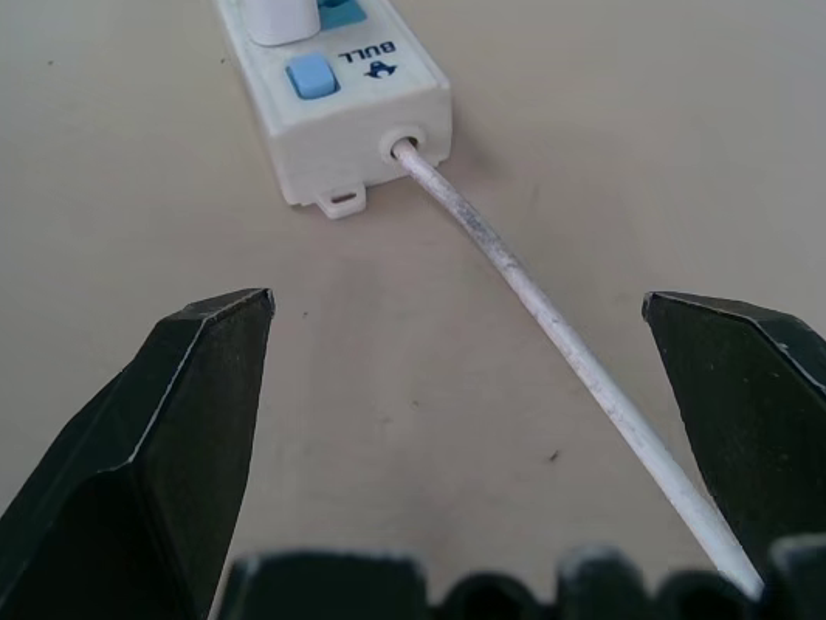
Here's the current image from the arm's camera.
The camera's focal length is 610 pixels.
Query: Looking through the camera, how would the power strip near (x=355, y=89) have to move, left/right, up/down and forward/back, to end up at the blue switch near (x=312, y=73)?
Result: Left by 1.3 cm / up by 0.5 cm / forward by 0.0 cm
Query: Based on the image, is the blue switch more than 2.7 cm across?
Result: Nope
